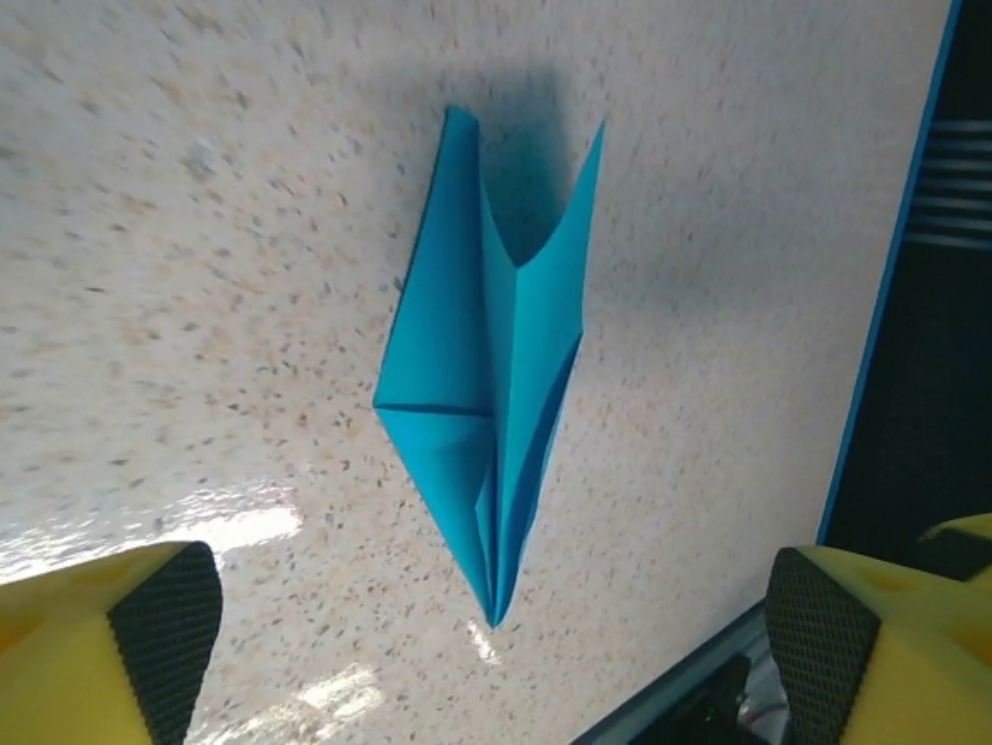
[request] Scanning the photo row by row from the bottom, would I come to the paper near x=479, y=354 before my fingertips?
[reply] no
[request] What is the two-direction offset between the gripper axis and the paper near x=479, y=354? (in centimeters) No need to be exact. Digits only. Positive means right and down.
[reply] (-1, 5)
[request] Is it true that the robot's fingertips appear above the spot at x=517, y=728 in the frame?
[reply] yes
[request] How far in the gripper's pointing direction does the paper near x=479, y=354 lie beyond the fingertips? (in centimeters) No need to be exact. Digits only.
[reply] 15
